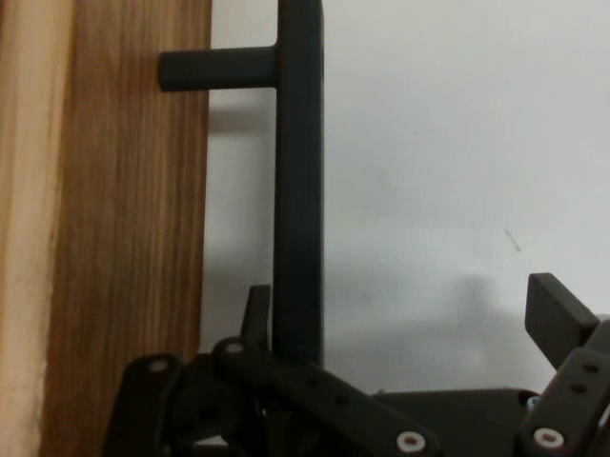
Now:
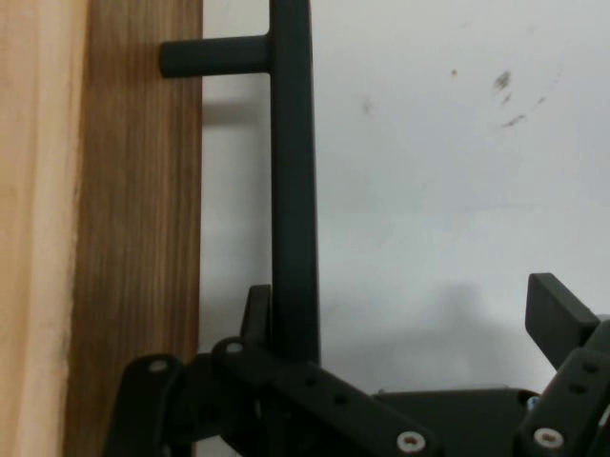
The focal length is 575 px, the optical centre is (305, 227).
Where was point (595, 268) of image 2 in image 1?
out of view
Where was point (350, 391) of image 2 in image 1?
on the gripper
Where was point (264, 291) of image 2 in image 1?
on the gripper
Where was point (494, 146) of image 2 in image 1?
out of view
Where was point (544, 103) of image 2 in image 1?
out of view
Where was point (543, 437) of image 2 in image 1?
on the gripper
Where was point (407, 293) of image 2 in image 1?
out of view
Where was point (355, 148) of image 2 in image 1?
out of view
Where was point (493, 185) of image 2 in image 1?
out of view
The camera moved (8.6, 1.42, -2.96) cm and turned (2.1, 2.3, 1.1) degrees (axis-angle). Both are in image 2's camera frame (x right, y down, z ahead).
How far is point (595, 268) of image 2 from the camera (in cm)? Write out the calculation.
In image 1: out of view, so can't triangulate
Estimated depth ≈ 23.0 cm
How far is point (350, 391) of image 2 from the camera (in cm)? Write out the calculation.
In image 1: it moves with the camera, so can't triangulate
Estimated depth ≈ 10.9 cm
